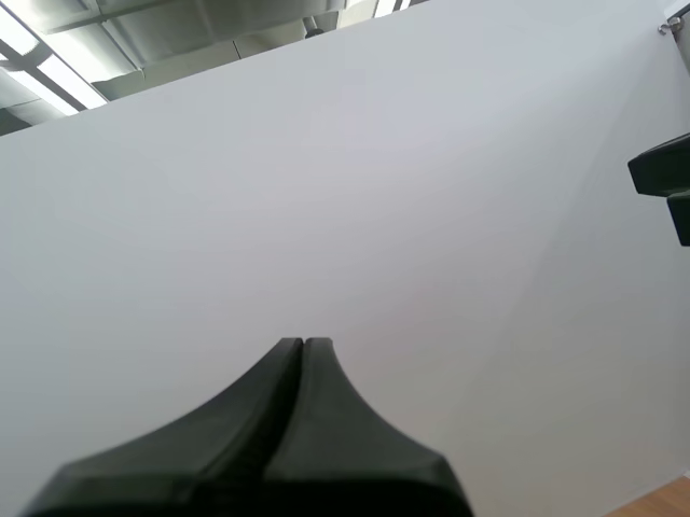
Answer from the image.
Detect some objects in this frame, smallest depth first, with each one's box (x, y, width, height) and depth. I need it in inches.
- metal bracket: [0, 41, 52, 31]; 76.6 in
- fluorescent ceiling light: [8, 71, 70, 44]; 77.7 in
- fluorescent ceiling light: [38, 55, 69, 54]; 79.5 in

